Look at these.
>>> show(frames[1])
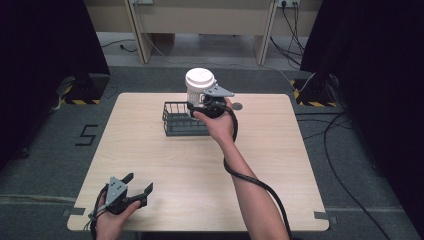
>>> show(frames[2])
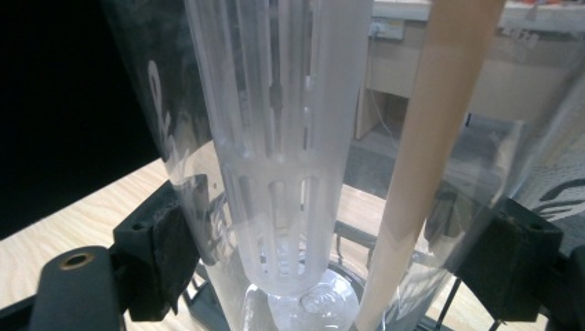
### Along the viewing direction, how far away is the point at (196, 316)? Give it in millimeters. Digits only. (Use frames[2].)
257

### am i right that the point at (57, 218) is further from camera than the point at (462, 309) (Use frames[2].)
Yes.

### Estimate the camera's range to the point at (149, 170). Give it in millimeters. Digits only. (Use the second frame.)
458

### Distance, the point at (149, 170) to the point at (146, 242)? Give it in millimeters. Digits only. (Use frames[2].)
437

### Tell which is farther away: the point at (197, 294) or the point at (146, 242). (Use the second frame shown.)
point at (197, 294)

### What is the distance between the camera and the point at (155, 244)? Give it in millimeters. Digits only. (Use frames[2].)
65

